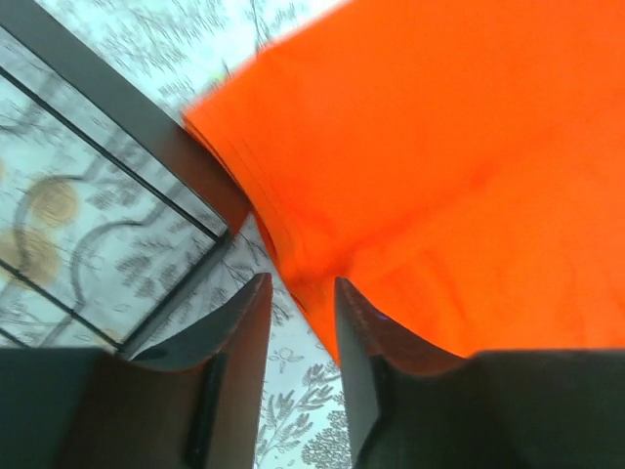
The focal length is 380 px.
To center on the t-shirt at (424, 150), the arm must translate right.
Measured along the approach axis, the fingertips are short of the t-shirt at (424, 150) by 9 centimetres.
